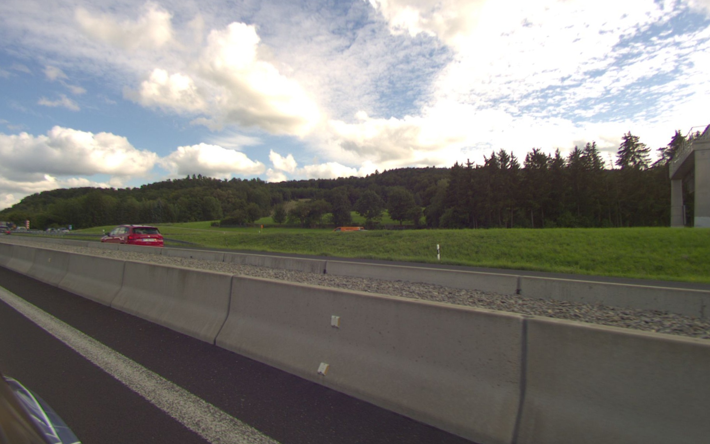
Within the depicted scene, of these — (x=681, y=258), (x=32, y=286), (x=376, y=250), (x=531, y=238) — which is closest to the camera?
(x=32, y=286)

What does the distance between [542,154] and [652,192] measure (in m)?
20.0

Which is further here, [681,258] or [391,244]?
[391,244]

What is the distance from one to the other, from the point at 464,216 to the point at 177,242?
2471 inches

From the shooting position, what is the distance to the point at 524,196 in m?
74.4

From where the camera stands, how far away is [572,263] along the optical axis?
19.1 meters

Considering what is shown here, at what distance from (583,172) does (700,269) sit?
219 ft

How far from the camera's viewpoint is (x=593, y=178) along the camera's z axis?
7156 centimetres

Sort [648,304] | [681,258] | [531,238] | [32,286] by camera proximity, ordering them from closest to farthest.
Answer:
[648,304], [32,286], [681,258], [531,238]

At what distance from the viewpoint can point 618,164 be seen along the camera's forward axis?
7515 centimetres

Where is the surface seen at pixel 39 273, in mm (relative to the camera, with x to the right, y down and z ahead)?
(-8559, 1351, 10465)

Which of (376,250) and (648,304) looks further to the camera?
(376,250)

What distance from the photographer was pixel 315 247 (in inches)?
1249

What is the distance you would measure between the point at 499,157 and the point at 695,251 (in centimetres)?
6136

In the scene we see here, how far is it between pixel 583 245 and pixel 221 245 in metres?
31.6

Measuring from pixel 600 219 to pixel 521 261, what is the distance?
6570cm

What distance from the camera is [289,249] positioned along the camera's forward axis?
108 ft

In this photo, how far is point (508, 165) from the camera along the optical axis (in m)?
77.5

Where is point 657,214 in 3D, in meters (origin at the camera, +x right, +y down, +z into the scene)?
(58.73, -1.40, 76.39)

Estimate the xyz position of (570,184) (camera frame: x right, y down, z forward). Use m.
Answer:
(41.14, -7.01, 74.86)

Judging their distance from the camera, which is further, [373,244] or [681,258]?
[373,244]

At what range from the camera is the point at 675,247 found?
18.7 m

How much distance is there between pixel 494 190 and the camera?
7740cm
